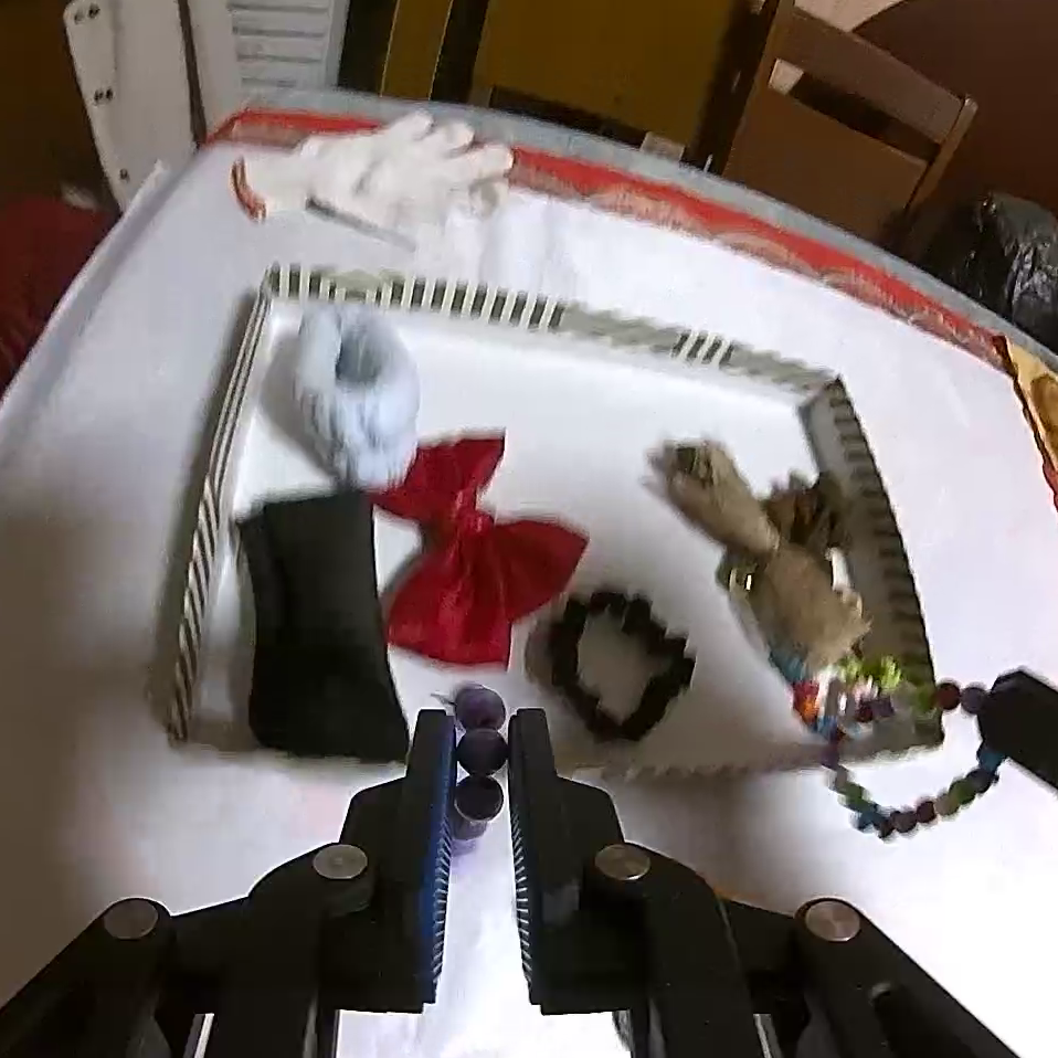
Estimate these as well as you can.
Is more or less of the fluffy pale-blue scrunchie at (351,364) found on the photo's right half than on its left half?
Less.
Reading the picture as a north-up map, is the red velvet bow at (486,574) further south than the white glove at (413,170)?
Yes.
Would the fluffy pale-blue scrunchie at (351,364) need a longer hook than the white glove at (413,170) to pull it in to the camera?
No.
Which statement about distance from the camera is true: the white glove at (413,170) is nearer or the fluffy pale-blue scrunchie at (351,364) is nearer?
The fluffy pale-blue scrunchie is nearer.
